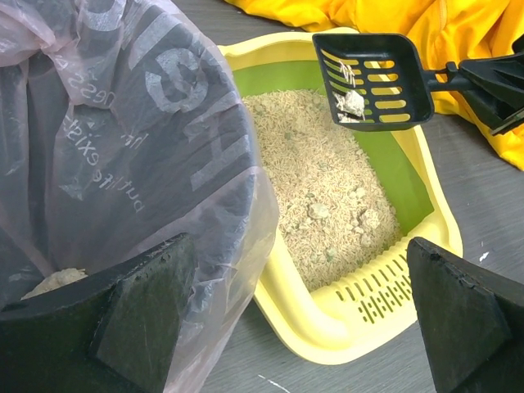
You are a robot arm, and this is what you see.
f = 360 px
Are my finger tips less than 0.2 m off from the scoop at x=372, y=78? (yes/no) No
